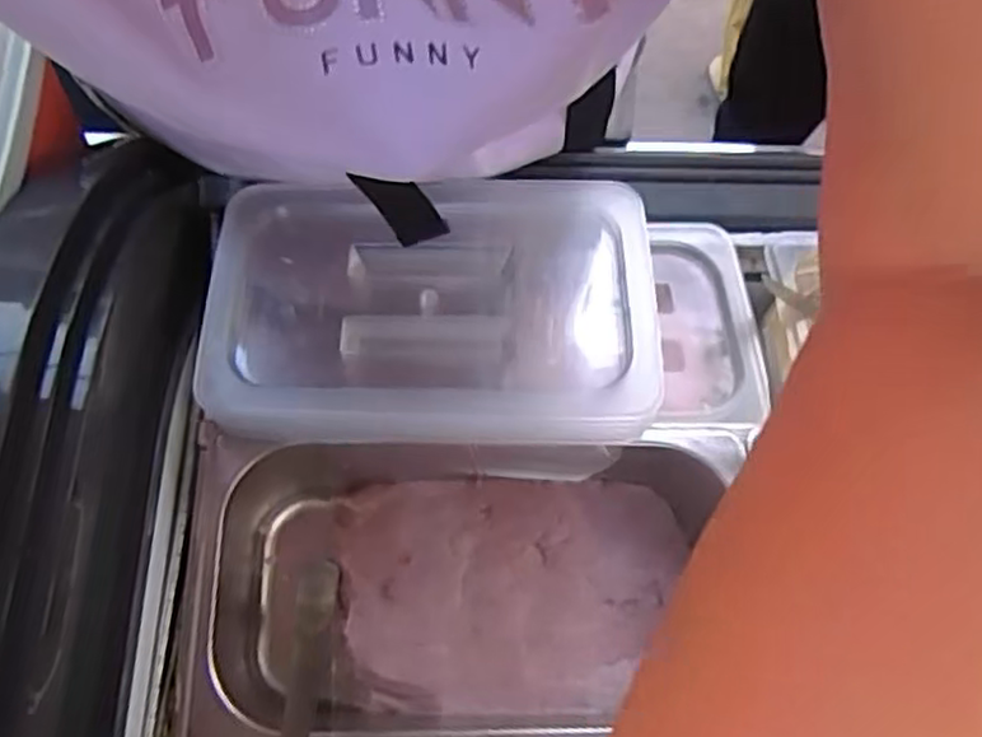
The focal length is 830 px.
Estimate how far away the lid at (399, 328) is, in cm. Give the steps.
Endpoints: (204, 313), (657, 313)
Real span: about 27.7 cm
Span in pixels = 657 - 204 = 453 px
Distance = focal length * real span / span in pixels = 830 * 27.7 / 453 = 50.8 cm
